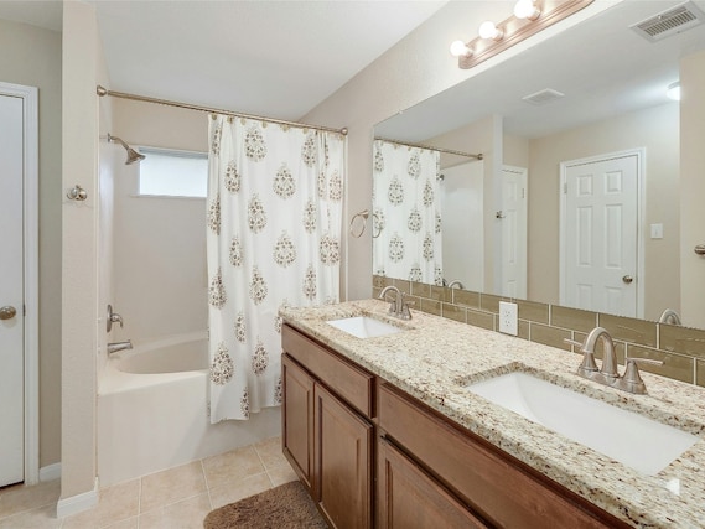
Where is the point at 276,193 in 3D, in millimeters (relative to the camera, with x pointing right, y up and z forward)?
(-469, 437, 2209)

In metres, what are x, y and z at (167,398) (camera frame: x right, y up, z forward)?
(-1.04, -0.75, 1.99)

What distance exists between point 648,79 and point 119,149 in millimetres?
3069

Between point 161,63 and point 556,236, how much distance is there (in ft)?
7.89

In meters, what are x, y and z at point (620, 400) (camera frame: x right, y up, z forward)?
(0.64, -0.33, 0.87)

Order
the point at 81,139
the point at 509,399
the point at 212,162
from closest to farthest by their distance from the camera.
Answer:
the point at 509,399
the point at 81,139
the point at 212,162

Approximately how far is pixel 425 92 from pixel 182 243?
86.9 inches

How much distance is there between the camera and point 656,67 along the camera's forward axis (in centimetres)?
104

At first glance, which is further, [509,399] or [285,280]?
[285,280]

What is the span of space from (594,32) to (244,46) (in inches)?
67.5

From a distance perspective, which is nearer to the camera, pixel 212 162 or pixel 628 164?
pixel 628 164

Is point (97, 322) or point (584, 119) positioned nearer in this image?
point (584, 119)

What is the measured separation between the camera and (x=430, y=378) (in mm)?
973

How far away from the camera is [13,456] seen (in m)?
1.80

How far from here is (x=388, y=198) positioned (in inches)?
84.2

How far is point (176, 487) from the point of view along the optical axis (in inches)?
73.2

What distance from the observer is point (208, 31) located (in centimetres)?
189

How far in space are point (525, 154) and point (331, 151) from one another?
134cm

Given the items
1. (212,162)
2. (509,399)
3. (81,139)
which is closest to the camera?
(509,399)

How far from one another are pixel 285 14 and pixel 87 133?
1102 mm

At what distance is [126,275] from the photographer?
271cm

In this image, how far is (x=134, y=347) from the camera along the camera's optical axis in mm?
2645

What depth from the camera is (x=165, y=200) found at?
2862 millimetres
